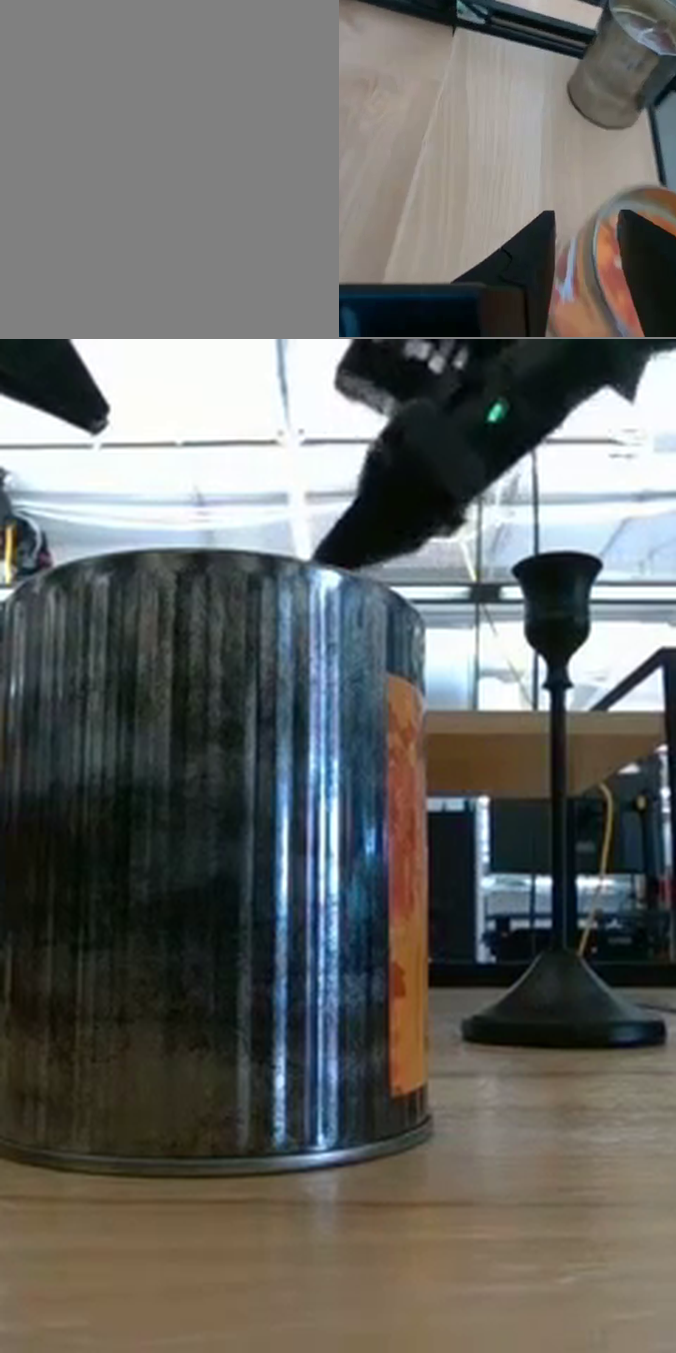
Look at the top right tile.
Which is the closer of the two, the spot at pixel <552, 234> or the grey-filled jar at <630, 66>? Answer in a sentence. Measured from the camera, the closer of the spot at pixel <552, 234> and the grey-filled jar at <630, 66> is the spot at pixel <552, 234>.
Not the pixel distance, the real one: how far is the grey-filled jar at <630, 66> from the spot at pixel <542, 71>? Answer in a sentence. As the crow flies, the grey-filled jar at <630, 66> to the spot at pixel <542, 71> is 3.7 inches.
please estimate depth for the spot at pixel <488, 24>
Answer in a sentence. The spot at pixel <488, 24> has a depth from the camera of 19.6 inches.
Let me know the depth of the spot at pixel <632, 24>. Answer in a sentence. Judging by eye, the spot at pixel <632, 24> is 8.7 inches from the camera.
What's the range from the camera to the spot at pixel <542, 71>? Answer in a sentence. The camera sees the spot at pixel <542, 71> at a depth of 11.2 inches.
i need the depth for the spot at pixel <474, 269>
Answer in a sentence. From the lens, the spot at pixel <474, 269> is about 2.6 inches away.
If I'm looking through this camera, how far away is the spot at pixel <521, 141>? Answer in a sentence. Relative to the camera, the spot at pixel <521, 141> sits at a depth of 9.6 inches.
